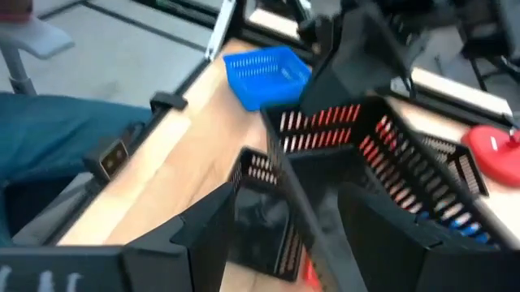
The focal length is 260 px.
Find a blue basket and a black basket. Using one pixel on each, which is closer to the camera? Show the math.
Blue basket: pixel (268, 72), depth: about 56.7 cm
Black basket: pixel (266, 246), depth: about 33.8 cm
Comparison: 33.8 < 56.7
Answer: black basket
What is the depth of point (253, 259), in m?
0.33
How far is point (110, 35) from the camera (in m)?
1.93
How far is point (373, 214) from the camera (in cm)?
7.8
